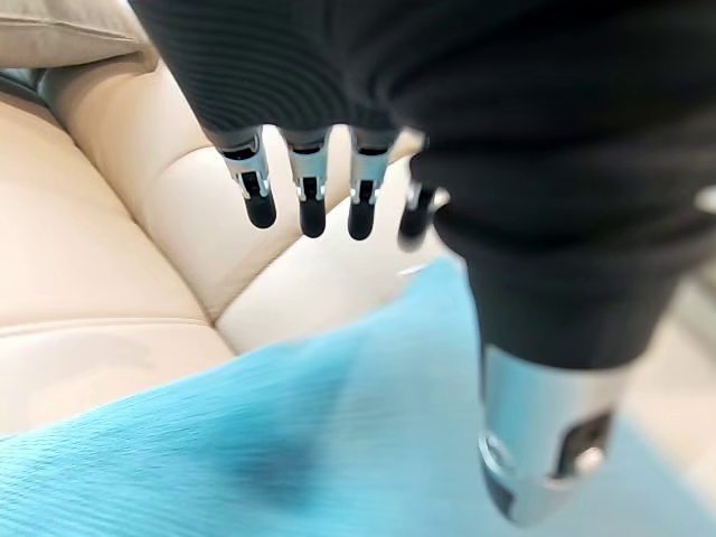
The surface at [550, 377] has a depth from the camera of 7.8 cm.
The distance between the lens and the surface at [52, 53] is 49.8 cm.
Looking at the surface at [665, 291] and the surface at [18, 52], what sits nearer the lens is the surface at [665, 291].
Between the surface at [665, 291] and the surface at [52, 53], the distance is 74.8 cm.
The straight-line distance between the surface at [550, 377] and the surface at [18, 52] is 74.9 cm.
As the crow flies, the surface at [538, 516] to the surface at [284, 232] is 34.3 cm.
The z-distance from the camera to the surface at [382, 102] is 6.5 cm.
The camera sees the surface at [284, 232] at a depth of 39.2 cm.
